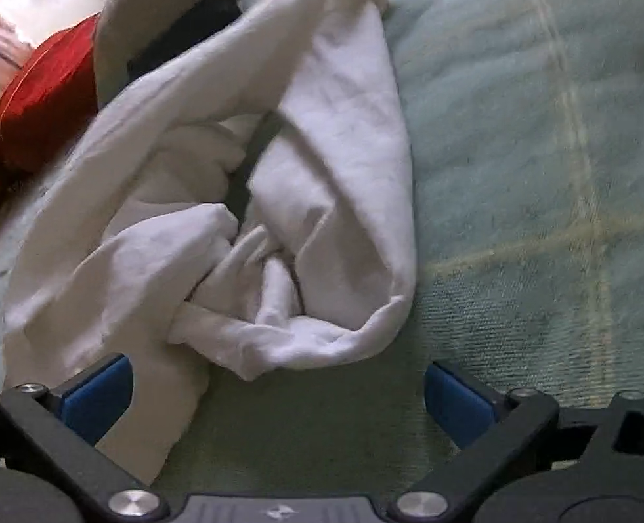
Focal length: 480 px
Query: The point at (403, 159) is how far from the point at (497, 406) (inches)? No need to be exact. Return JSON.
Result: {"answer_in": 5}
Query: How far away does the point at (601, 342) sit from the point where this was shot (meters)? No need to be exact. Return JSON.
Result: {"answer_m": 0.13}
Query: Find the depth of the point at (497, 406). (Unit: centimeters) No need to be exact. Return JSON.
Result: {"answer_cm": 10}
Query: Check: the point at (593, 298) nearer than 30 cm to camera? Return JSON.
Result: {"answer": true}
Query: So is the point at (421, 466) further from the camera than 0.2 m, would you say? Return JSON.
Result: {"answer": false}
